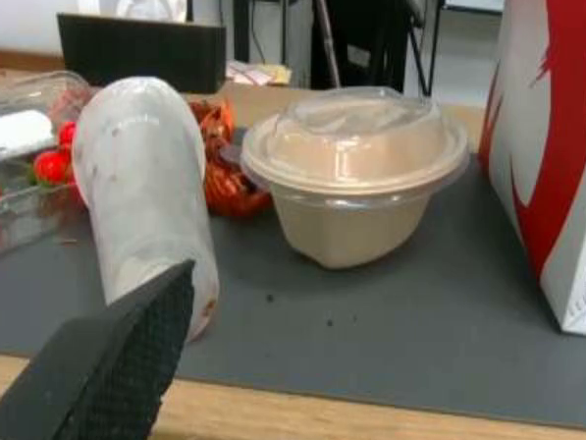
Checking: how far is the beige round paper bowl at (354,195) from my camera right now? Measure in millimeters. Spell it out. two hundred ninety-two millimetres
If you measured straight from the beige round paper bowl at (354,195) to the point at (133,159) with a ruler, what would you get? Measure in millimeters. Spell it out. one hundred thirty-seven millimetres
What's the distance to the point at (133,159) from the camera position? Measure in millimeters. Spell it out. three hundred five millimetres
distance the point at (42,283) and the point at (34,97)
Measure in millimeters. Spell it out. two hundred fifty-one millimetres
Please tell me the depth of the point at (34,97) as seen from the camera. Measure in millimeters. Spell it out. five hundred thirty-four millimetres
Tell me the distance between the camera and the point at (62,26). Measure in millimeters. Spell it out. seven hundred seventy-four millimetres
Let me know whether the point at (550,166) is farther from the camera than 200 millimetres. yes
